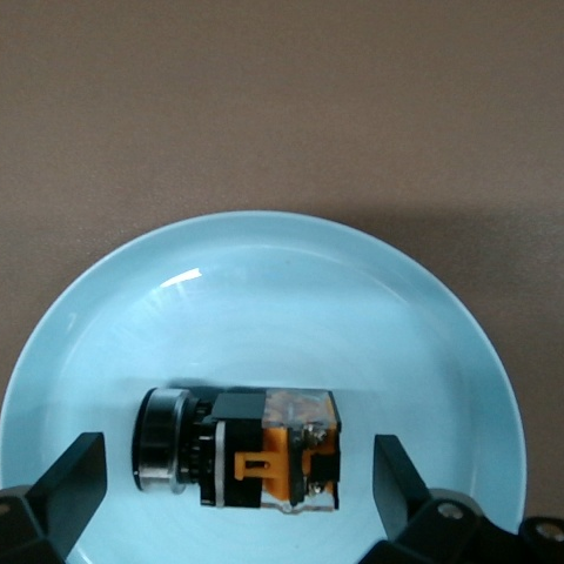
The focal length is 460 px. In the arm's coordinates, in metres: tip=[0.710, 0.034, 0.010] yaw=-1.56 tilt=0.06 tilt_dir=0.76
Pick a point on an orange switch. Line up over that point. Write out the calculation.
Orange switch: pixel (241, 461)
Going straight down, the gripper lands at: (239, 459)
Offset right in the image ≈ 0.003 m
Offset up in the image ≈ 0.010 m
Image right, in the arm's axes = (cos(yaw), sin(yaw)) = (cos(-1.56), sin(-1.56)) = (0.011, -1.000)
Image up, in the arm's axes = (-sin(yaw), cos(yaw)) = (1.000, 0.011)
Move = offset right × image right + offset up × image up = 0.003 × (0.011, -1.000) + 0.010 × (1.000, 0.011) = (0.010, -0.003) m
Target = tip + move = (0.710, 0.034) + (0.010, -0.003) = (0.720, 0.031) m
Length of the move = √(0.010² + (-0.003)²) = 0.010 m
Lined up to begin with (within 0.02 m)? 0.010 < 0.02, so yes
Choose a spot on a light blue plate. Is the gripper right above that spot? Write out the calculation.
Light blue plate: pixel (241, 295)
Going straight down, the gripper lands at: (239, 459)
Offset right in the image ≈ 0.002 m
Offset up in the image ≈ 0.059 m
Image right, in the arm's axes = (cos(yaw), sin(yaw)) = (cos(-1.56), sin(-1.56)) = (0.011, -1.000)
Image up, in the arm's axes = (-sin(yaw), cos(yaw)) = (1.000, 0.011)
Move = offset right × image right + offset up × image up = 0.002 × (0.011, -1.000) + 0.059 × (1.000, 0.011) = (0.059, -0.001) m
Target = tip + move = (0.710, 0.034) + (0.059, -0.001) = (0.769, 0.033) m
Length of the move = √(0.059² + (-0.001)²) = 0.059 m
Lined up (within 0.02 m)? 0.059 ≥ 0.02, so no
